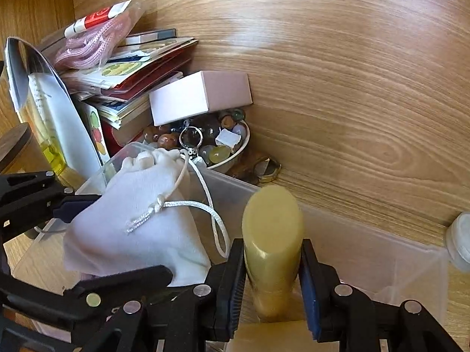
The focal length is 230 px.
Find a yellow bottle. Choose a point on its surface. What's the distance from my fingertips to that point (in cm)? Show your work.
Where the fingertips would meet: pixel (271, 254), depth ≈ 12.9 cm
Yellow bottle: pixel (272, 219), depth ≈ 9.0 cm
Forward = object depth - fingertip depth = 9.0 - 12.9 = -3.9 cm
Right of the fingertips ≈ 0.0 cm
Down from the fingertips ≈ -2.5 cm
Distance = sqrt(forward^2 + right^2 + down^2) = sqrt((-3.9)^2 + 0.0^2 + (-2.5)^2) = 4.6 cm
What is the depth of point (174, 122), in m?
0.210
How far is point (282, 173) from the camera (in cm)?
26.5
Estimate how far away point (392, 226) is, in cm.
22.0
